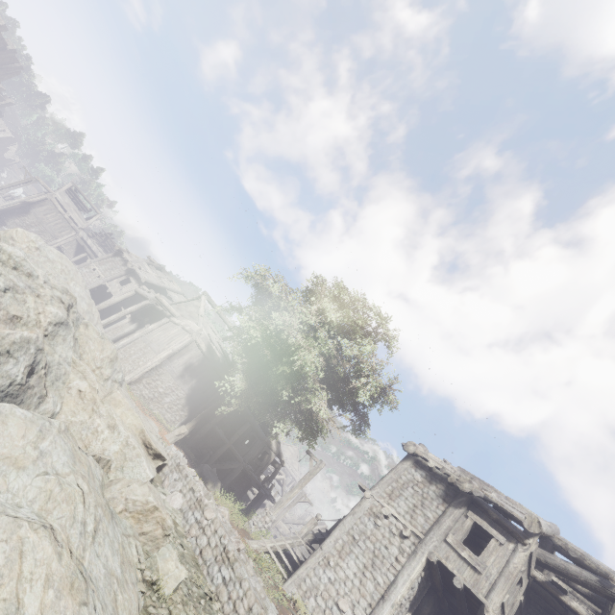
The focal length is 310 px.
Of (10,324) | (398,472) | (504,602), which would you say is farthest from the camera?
(398,472)

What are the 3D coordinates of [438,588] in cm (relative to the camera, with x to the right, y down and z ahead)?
(509, 1090, 1192)

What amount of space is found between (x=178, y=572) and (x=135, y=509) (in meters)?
1.32

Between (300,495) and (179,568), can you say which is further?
(300,495)

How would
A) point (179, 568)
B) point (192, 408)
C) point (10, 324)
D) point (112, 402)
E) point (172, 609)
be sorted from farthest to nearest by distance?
point (192, 408), point (112, 402), point (10, 324), point (179, 568), point (172, 609)

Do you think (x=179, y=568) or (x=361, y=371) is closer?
(x=179, y=568)

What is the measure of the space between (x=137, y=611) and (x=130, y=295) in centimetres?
2579

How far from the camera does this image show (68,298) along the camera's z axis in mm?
8836

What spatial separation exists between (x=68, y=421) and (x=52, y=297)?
3074 millimetres

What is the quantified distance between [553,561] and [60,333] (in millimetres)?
18610

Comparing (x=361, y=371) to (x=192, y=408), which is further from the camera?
(x=192, y=408)

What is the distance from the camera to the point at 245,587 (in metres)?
6.62

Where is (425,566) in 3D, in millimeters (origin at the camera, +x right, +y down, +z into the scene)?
(4322, 9508, 11289)

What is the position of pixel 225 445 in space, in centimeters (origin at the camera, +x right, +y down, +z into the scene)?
(-576, 967, 2156)

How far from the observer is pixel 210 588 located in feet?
22.1

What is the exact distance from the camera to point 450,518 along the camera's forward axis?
38.8 feet

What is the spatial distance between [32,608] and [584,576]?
16820 mm

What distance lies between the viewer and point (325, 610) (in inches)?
414

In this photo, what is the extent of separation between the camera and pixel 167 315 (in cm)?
2503

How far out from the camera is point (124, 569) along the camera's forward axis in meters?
4.57

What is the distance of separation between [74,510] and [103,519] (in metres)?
0.73

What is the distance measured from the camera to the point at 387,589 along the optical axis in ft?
34.6

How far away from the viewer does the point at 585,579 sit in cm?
1122
